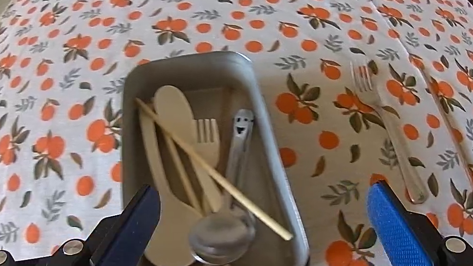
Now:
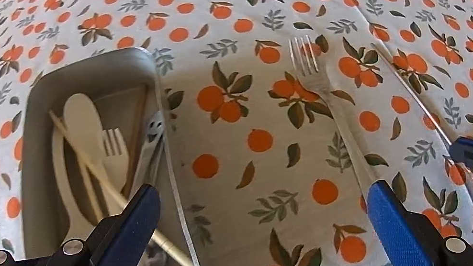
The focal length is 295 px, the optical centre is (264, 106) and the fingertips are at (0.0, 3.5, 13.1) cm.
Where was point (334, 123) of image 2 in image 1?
[385, 131]
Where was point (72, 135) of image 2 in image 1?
[164, 122]
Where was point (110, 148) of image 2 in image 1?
[203, 135]
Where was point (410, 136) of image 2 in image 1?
[440, 146]
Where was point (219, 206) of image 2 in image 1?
[298, 190]
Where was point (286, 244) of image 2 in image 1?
[350, 223]
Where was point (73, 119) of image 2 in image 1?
[164, 108]
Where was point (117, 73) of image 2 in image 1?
[209, 73]
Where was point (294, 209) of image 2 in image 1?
[356, 195]
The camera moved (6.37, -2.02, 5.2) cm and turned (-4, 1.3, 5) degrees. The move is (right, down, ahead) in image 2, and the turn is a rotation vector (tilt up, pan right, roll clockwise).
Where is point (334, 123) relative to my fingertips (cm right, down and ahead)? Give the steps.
Same point in image 1: (385, 131)
Lens distortion: too large to triangulate
Depth ≈ 25.4 cm
Right of the camera = (x − centre x) × depth / focal length = (334 − 264) × 25.4 / 295 = 6.0 cm
Down from the camera = (y − centre y) × depth / focal length = (123 − 106) × 25.4 / 295 = 1.5 cm
From the fingertips = (right, down, depth) − fingertips = (6.0, 1.5, 25.4) − (0.0, 3.5, 13.1) = (6.0, -2.0, 12.3) cm
Between the fingers? no
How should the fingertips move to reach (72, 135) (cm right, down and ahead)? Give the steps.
Same point in image 1: (164, 122)
Lens distortion: too large to triangulate
Depth ≈ 21.1 cm
Right of the camera ≈ -16.4 cm
Down from the camera ≈ 2.4 cm
From the fingertips = (right, down, depth) − fingertips = (-16.4, 2.4, 21.1) − (0.0, 3.5, 13.1) = (-16.4, -1.1, 8.0) cm
Between the fingers? no
